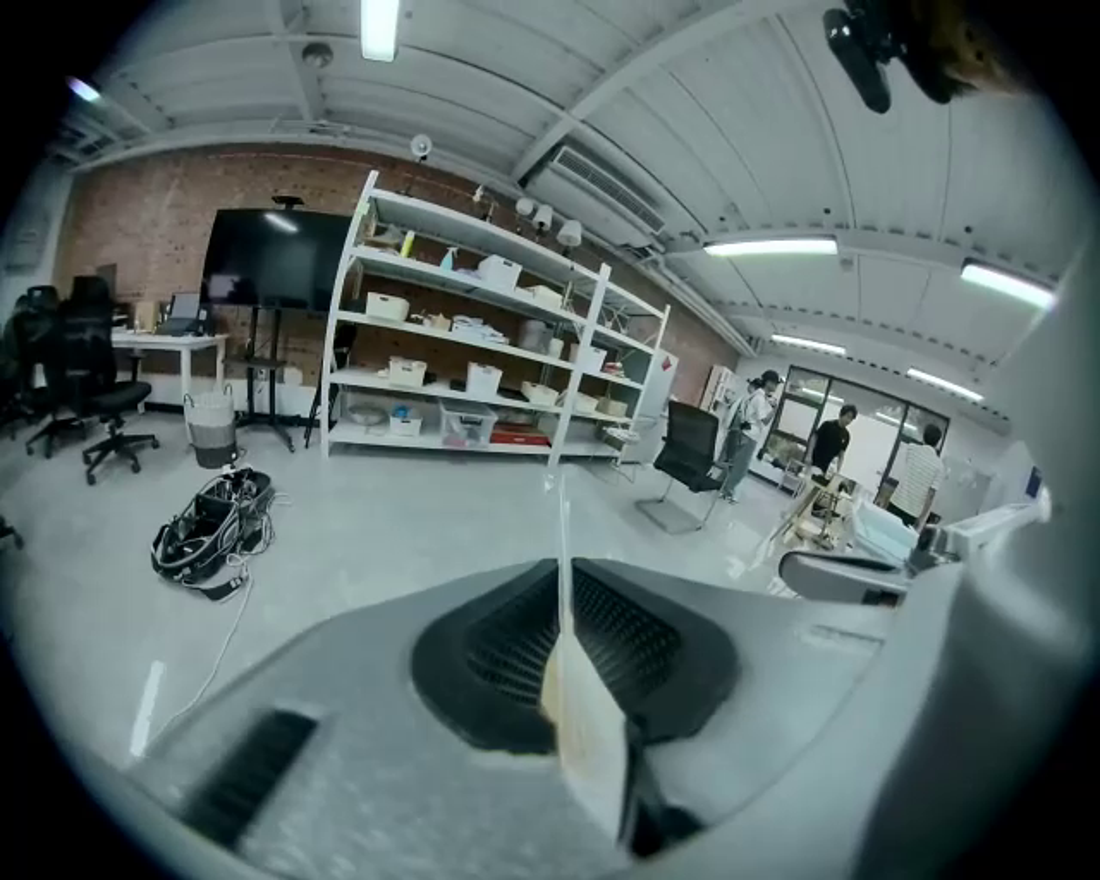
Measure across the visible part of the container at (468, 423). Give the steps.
Real size: about 39.3 cm
Opposite edges: (442, 423), (494, 423)
Apparent size = 494 - 442 = 52 px
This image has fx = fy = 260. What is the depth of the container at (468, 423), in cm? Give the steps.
Depth = focal length * real size / apparent size = 260 * 39.3 / 52 = 196.5 cm
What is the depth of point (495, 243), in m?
1.773
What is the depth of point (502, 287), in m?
1.785
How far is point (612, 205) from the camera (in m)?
1.905
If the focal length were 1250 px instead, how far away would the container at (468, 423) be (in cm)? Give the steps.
Depth = focal length * real size / apparent size = 1250 * 39.3 / 52 = 944.7 cm
